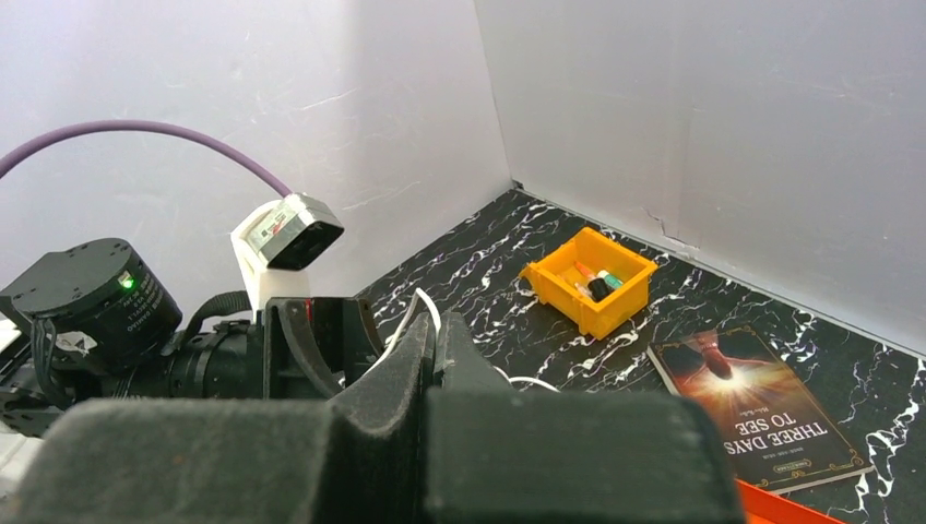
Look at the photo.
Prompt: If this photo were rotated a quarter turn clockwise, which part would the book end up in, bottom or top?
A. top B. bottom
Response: B.

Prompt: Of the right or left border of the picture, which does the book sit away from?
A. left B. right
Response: A.

